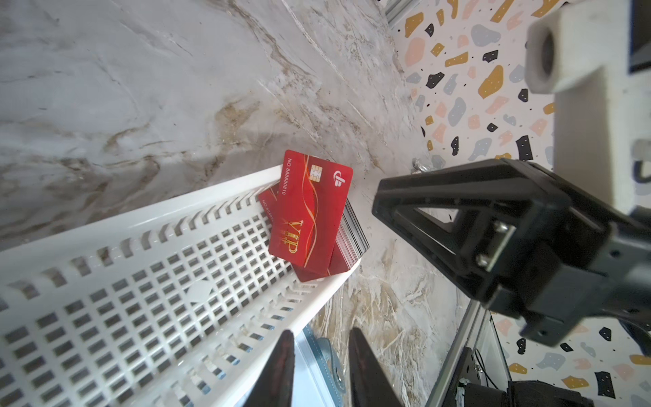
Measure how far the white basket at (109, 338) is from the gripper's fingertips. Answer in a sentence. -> The straight-line distance between the gripper tips and the white basket at (109, 338) is 118mm.
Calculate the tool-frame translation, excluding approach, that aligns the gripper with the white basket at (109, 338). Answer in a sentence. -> To center the white basket at (109, 338) on the tool axis, the gripper moves 114mm to the left and 23mm down.
